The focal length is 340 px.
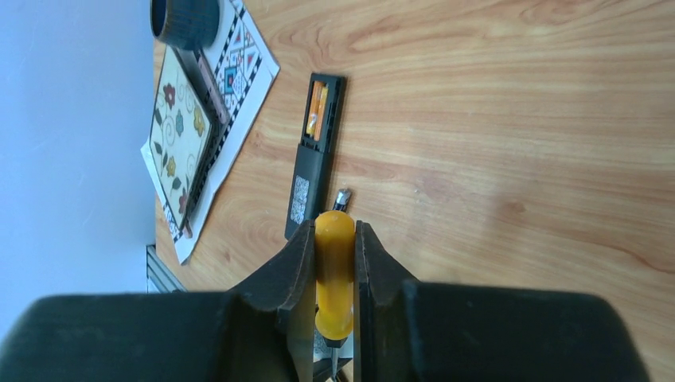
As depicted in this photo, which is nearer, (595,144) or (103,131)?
(595,144)

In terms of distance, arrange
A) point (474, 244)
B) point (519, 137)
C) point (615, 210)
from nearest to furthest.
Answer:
point (615, 210) < point (519, 137) < point (474, 244)

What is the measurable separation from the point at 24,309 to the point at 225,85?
0.615 meters

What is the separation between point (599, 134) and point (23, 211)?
82.4 centimetres

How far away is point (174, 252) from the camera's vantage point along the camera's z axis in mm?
626

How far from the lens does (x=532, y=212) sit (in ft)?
0.569

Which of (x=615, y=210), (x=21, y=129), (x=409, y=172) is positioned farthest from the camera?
(x=21, y=129)

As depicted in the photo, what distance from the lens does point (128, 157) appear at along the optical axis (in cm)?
69.9

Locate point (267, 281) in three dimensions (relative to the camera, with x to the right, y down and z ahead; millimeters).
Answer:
(-16, 22, 82)

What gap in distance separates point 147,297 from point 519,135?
0.187 metres

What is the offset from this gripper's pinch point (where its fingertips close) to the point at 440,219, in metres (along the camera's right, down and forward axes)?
(0.073, 0.001, 0.065)

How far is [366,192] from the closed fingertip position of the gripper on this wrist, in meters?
0.116

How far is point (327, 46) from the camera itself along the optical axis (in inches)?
11.16

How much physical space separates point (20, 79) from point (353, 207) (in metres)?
0.657

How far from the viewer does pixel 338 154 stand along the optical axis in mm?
281

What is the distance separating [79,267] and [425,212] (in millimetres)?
756

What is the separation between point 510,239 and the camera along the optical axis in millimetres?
183

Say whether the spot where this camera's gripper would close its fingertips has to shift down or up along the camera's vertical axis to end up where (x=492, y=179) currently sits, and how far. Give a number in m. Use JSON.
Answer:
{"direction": "up", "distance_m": 0.023}

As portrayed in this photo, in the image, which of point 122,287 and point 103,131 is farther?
point 122,287

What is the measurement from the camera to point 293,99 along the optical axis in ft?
1.062

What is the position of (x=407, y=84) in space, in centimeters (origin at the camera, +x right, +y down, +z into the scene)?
(4.9, -6.9, 22.6)

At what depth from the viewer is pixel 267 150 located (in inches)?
14.24

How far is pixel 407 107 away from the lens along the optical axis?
0.747 feet

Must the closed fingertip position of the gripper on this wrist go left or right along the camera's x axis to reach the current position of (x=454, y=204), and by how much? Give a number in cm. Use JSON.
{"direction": "right", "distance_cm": 7.8}

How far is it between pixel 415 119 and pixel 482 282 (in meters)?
0.108

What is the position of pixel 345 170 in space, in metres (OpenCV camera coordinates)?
(0.009, -0.015, 0.275)

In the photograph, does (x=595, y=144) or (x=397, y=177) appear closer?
(x=595, y=144)
